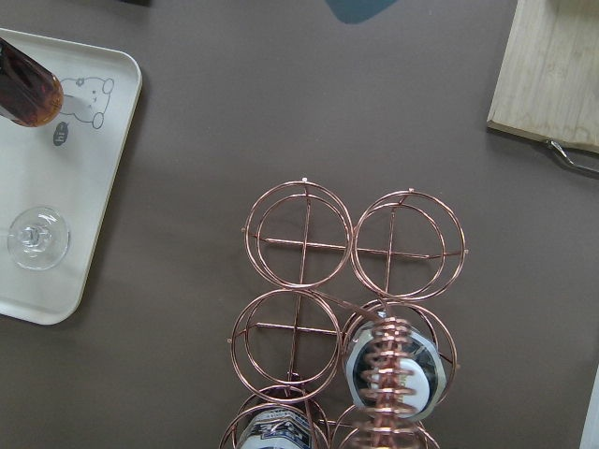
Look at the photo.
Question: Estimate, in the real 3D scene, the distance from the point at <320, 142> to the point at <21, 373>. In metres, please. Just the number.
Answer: 0.403

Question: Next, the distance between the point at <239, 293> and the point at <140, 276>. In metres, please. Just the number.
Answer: 0.107

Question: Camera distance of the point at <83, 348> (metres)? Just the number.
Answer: 0.459

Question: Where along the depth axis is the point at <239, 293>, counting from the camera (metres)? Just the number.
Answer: 0.455

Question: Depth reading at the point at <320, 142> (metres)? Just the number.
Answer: 0.466

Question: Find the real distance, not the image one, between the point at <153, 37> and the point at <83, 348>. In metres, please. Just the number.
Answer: 0.349

